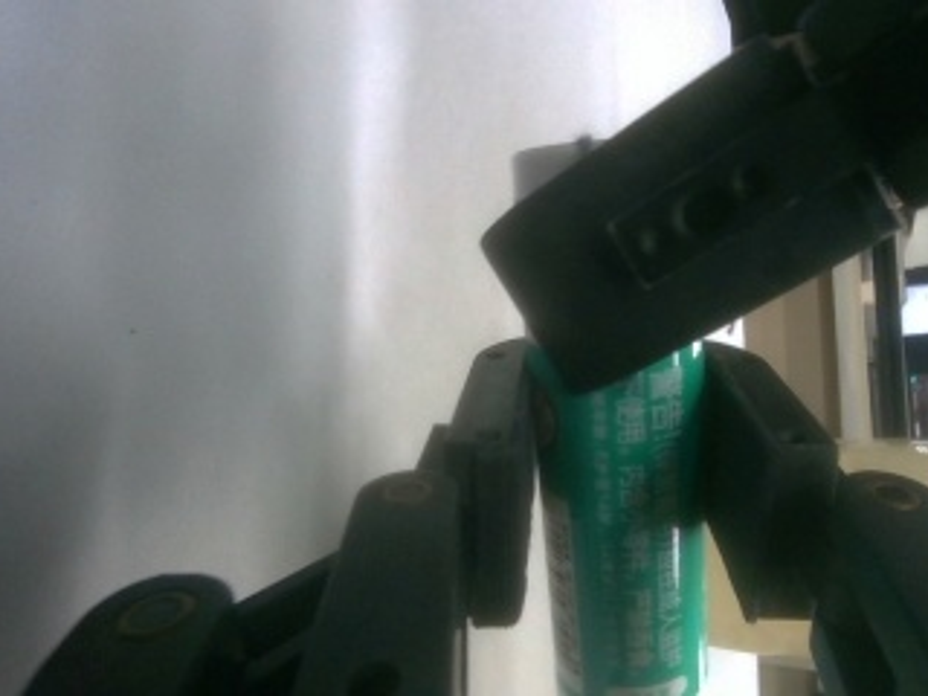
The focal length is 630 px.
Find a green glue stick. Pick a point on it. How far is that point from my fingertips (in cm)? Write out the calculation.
Where the fingertips would meet: at (608, 384), depth ~ 11.2 cm
Green glue stick: at (616, 430), depth ~ 8.0 cm
Forward = object depth - fingertip depth = 8.0 - 11.2 = -3.2 cm
Right of the fingertips ~ -0.2 cm
Down from the fingertips ~ 0.4 cm
Distance = sqrt(forward**2 + right**2 + down**2) = sqrt((-3.2)**2 + (-0.2)**2 + 0.4**2) = 3.2 cm
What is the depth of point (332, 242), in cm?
11.4
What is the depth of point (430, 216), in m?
0.140
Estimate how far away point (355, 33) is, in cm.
12.2
